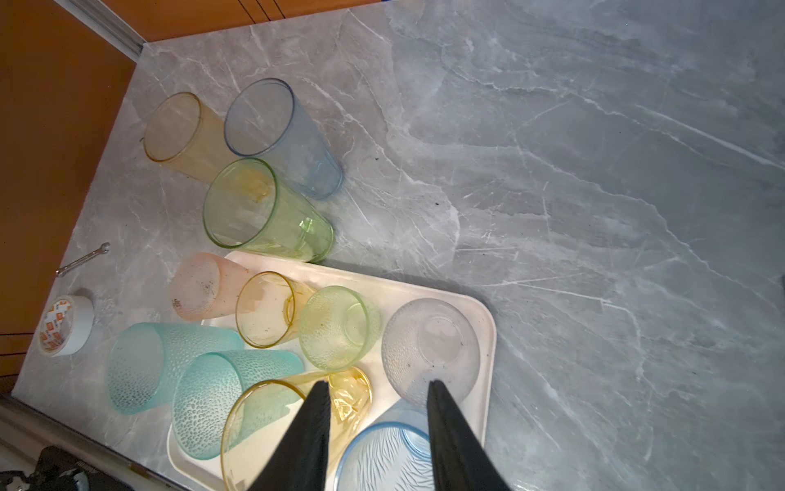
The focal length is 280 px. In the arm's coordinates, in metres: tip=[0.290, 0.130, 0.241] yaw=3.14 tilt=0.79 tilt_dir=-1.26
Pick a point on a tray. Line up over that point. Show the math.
Tray: pixel (391, 293)
Where the gripper would land: (428, 353)
Gap right in the picture ≈ -0.055 m
Gap up in the picture ≈ 0.053 m
Picture right, in the arm's axes = (cos(yaw), sin(yaw)) = (cos(3.14), sin(3.14)) = (-1.000, 0.002)
Picture up, in the arm's axes = (-sin(yaw), cos(yaw)) = (-0.002, -1.000)
Move = gap right · picture right + gap up · picture up = -0.055 · (-1.000, 0.002) + 0.053 · (-0.002, -1.000) = (0.055, -0.053) m
Target = tip + move = (0.290, 0.130) + (0.055, -0.053) = (0.345, 0.077) m
Distance to move = √(0.055² + (-0.053)²) = 0.076 m
Lined up before the move (within 0.02 m)? 0.076 ≥ 0.02, so no
